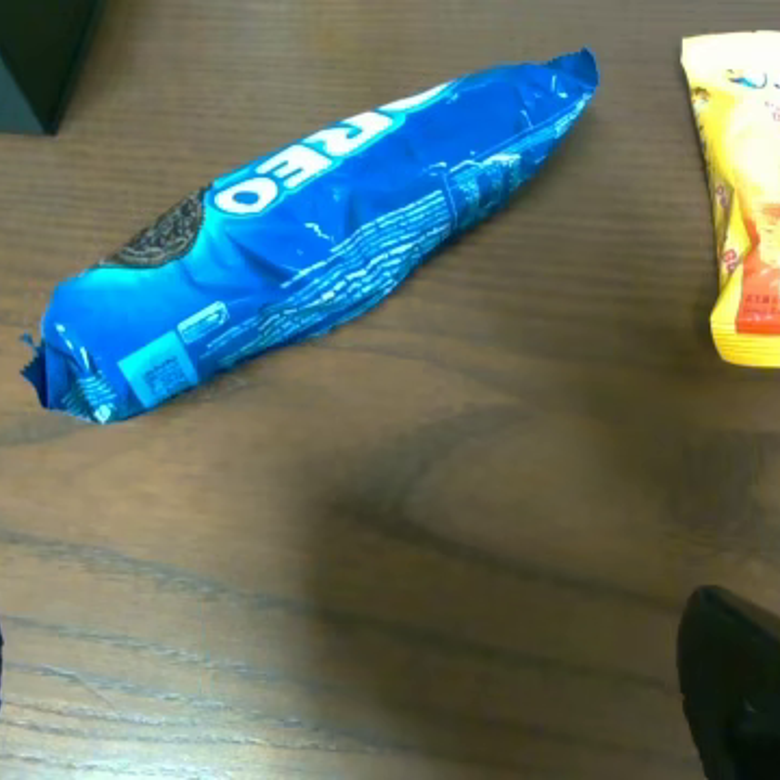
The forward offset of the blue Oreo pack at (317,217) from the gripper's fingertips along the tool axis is 0.12 m.
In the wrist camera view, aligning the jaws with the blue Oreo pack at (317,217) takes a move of 0.00 m left and 0.03 m up.
